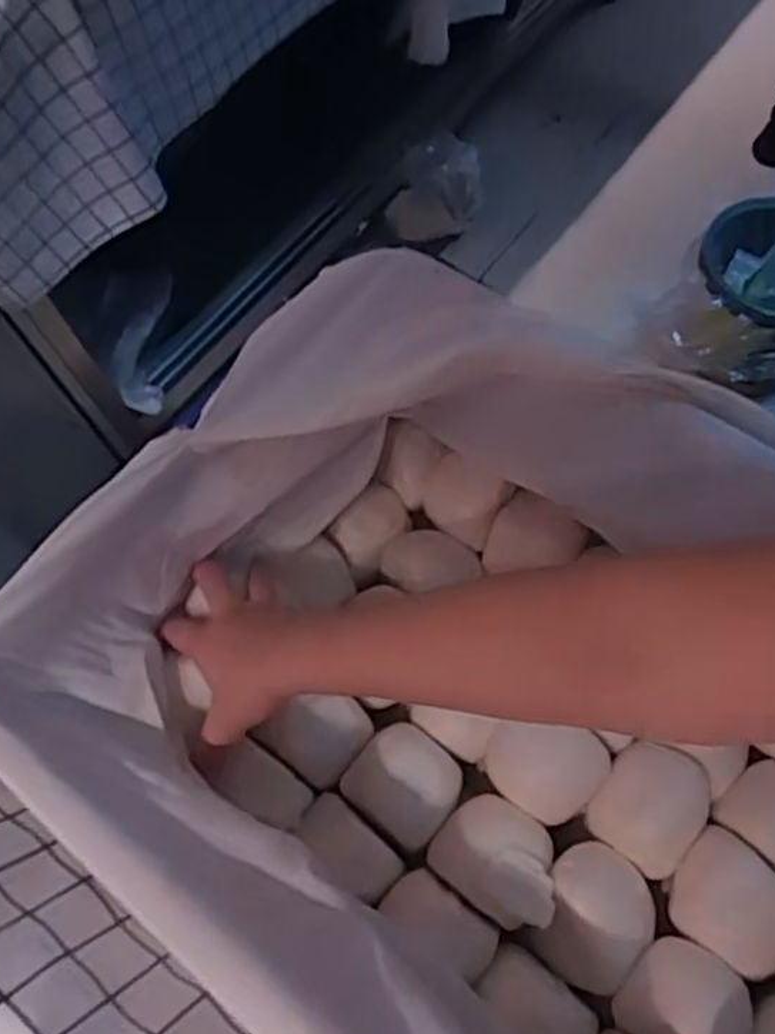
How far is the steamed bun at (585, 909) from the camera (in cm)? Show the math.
Edges: (630, 862), (553, 971)
Real size ≈ 9.2 cm
Apparent size = √((630 − 553)² + (971 − 862)²) = 133 px
Focal length ≈ 830 px
Depth = focal length × real size / apparent size = 830 × 9.2 / 133 = 57.4 cm
